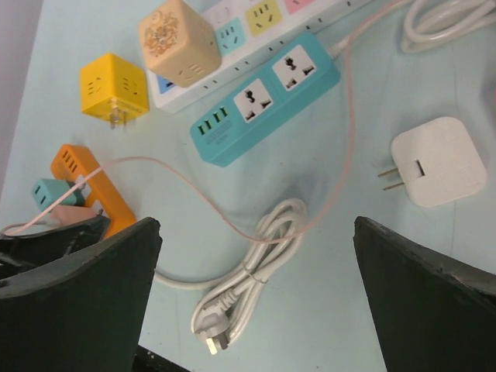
Using a heat-style depth colormap where near is light and far is dark, would the orange power strip at <73, 163> or the white plug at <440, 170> be the lighter patch? Answer the white plug or the orange power strip at <73, 163>.
Options: the white plug | the orange power strip
Answer:
the white plug
Using a heat-style depth colormap where near is light and far is dark, would the white plug or the orange power strip at <73, 163> be the darker patch? Answer the white plug or the orange power strip at <73, 163>.
Options: the white plug | the orange power strip
Answer:
the orange power strip
If a robot asked for the item further left, in the camera's view, chose wrongly, which did it take, the white power strip at <256, 25> or the white plug?
Options: the white plug | the white power strip
Answer:
the white plug
If the orange power strip at <73, 163> drifted to the right in the image, would it gain clearance from the white power strip at <256, 25>?
Options: yes | no
Answer:
no
If the image is read out row by row starting from the top, is the white power strip at <256, 25> reached after the white plug?
Options: yes | no
Answer:
no
To get the white plug farther from the gripper, should someone slide it right or left in the camera image?
Options: left | right
Answer:
right
